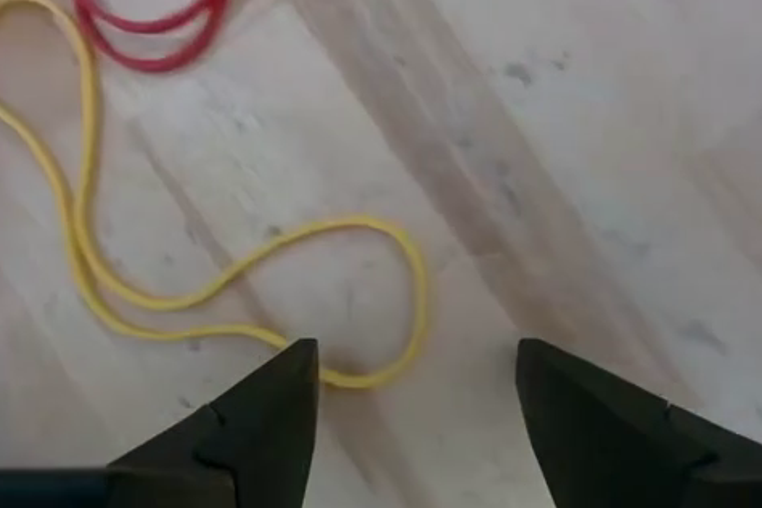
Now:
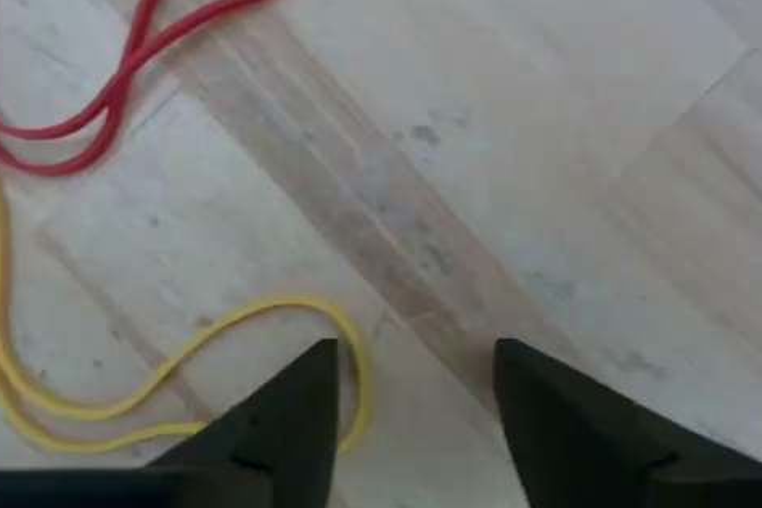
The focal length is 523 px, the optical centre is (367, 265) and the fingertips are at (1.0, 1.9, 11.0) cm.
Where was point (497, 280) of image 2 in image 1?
[569, 231]
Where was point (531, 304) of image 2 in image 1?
[599, 259]
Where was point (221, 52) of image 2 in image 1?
out of view
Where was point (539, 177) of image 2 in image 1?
[628, 133]
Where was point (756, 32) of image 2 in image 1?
out of view
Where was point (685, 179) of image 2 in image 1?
out of view
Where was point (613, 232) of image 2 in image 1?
[695, 199]
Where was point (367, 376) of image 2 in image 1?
[425, 306]
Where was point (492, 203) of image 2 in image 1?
[577, 153]
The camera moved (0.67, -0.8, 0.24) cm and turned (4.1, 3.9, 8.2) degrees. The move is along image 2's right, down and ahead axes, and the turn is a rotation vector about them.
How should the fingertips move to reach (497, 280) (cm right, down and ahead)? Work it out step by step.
Same point in image 1: (569, 231)
Lens distortion: small
Corrected for the turn = (569, 231) rotated by (-4.1, -3.9, -8.2) degrees = (524, 244)
Parallax in y = 244 − 280 = -36 px
Pixels from centre = 244 − 265 = -21 px
Depth = (focal length × move down − pixels from centre × move ahead) / parallax = (523 × (-0.8) − (-21) × 0.24) / (-36) = (-418.4 − (-5.04)) / (-36) = -413.36 / (-36) = 11.5 cm
Right of the camera = (x − centre x) × depth / focal length = (497 − 367) × 11.5 / 523 = 2.9 cm
Down from the camera = (y − centre y) × depth / focal length = (280 − 265) × 11.5 / 523 = 0.3 cm
Offset = (right, down, depth) − fingertips = (2.9, 0.3, 11.5) − (1.0, 1.9, 11.0) = (1.9, -1.6, 0.5) cm
Between the fingers? maybe
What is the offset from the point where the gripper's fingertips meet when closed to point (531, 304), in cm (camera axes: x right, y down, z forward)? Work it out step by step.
Same point in image 1: (599, 259)
Lens distortion: small
Corrected for the turn = (599, 259) rotated by (-4.1, -3.9, -8.2) degrees = (557, 266)
Parallax in y = 266 − 304 = -38 px
Pixels from centre = 266 − 265 = 1 px
Depth = (focal length × move down − pixels from centre × move ahead) / parallax = (523 × (-0.8) − 1 × 0.24) / (-38) = (-418.4 − 0.24) / (-38) = -418.64 / (-38) = 11.0 cm
Right of the camera = (x − centre x) × depth / focal length = (531 − 367) × 11.0 / 523 = 3.4 cm
Down from the camera = (y − centre y) × depth / focal length = (304 − 265) × 11.0 / 523 = 0.8 cm
Offset = (right, down, depth) − fingertips = (3.4, 0.8, 11.0) − (1.0, 1.9, 11.0) = (2.4, -1.1, 0.0) cm
Between the fingers? maybe
